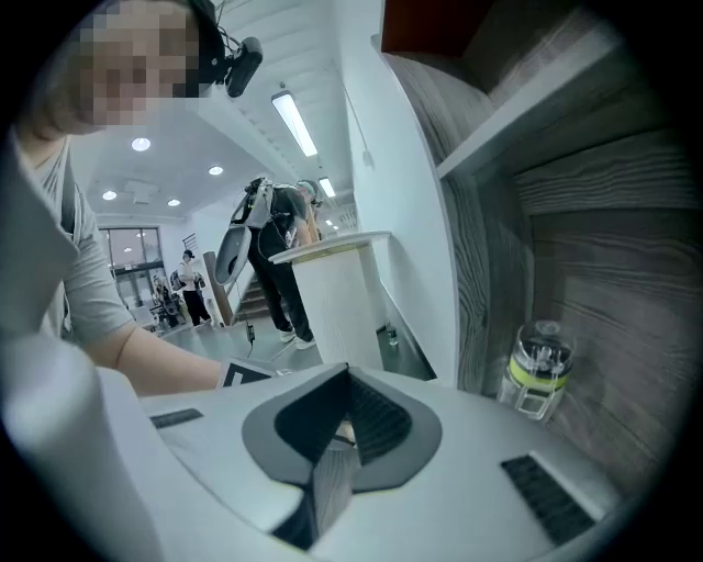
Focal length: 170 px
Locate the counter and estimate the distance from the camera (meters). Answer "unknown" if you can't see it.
[341, 307], 0.633 metres

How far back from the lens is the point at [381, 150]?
0.716 metres

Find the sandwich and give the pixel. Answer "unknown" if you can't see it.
unknown

